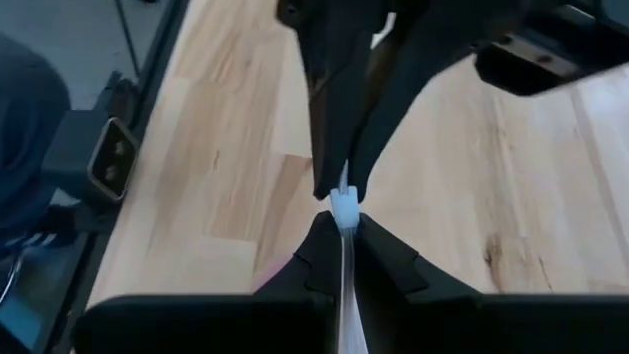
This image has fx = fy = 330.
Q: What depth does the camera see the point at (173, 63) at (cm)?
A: 28 cm
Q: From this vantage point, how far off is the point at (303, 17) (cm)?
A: 12 cm
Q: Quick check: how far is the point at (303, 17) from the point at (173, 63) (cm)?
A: 20 cm
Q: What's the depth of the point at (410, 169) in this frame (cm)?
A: 28 cm
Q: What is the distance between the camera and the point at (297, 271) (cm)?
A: 7 cm
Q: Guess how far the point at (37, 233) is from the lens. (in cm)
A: 70 cm
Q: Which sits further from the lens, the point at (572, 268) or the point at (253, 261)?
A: the point at (572, 268)
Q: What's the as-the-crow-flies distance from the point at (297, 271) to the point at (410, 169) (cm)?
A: 23 cm
